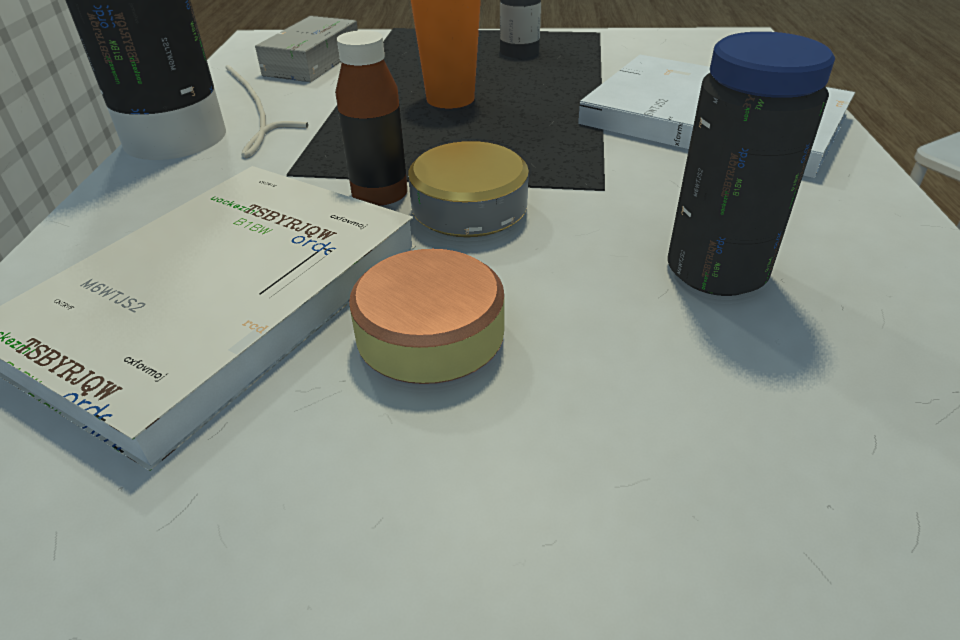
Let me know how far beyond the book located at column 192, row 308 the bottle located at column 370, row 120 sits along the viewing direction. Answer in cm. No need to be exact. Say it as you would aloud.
Eight centimetres.
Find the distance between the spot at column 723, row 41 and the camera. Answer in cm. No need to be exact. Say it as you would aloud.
Thirty-five centimetres.
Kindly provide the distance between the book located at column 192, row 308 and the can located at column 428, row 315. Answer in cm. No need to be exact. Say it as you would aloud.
Fourteen centimetres.
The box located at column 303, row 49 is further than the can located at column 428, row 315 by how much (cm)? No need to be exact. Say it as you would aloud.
Thirty-three centimetres.
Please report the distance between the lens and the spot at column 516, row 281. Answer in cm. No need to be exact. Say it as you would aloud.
Forty-three centimetres.
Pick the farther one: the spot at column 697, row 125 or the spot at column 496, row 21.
The spot at column 496, row 21.
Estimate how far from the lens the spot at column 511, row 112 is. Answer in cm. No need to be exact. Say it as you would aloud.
Sixty-two centimetres.
